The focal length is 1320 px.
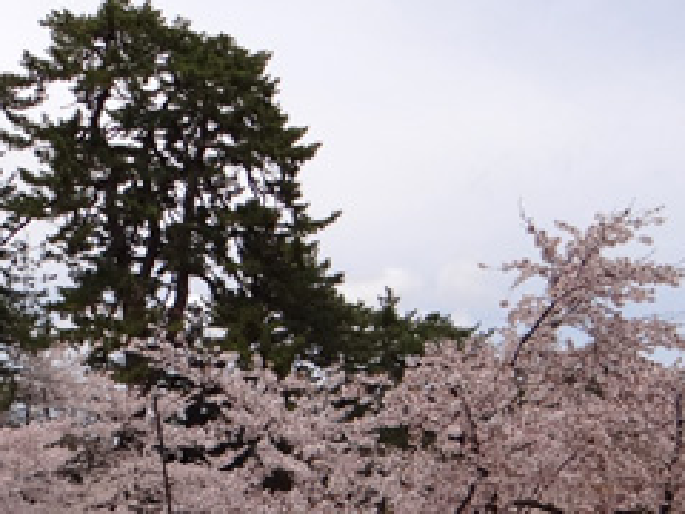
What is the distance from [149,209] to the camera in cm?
3690

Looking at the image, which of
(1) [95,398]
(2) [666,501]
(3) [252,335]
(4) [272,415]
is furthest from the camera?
(3) [252,335]

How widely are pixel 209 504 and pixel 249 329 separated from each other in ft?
39.3

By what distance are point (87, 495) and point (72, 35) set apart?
1776 cm

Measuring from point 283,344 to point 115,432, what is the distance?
6.51 metres

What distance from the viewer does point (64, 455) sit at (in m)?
23.9

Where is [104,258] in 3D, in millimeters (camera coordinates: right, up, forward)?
(-6875, -44, 37732)

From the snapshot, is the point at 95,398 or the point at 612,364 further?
the point at 95,398

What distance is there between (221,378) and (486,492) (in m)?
6.32

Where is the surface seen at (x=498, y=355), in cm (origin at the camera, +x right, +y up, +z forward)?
(222, -142, 1953)

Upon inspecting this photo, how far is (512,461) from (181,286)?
21512 mm

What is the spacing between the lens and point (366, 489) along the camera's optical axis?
75.5 ft

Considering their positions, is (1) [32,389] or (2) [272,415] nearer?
(2) [272,415]

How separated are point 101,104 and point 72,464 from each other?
44.6ft

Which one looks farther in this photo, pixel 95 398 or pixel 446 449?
pixel 95 398

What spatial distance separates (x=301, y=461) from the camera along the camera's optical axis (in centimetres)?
2235

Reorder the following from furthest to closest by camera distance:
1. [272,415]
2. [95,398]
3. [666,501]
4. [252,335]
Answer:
[252,335] → [95,398] → [272,415] → [666,501]

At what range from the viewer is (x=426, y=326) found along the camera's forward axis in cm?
4385

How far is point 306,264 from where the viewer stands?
3931cm

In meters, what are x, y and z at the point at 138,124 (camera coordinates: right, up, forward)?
(-6.09, 3.97, 39.15)

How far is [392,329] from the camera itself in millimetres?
41628

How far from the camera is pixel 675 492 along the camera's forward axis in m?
17.6

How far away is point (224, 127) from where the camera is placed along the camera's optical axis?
38922 mm
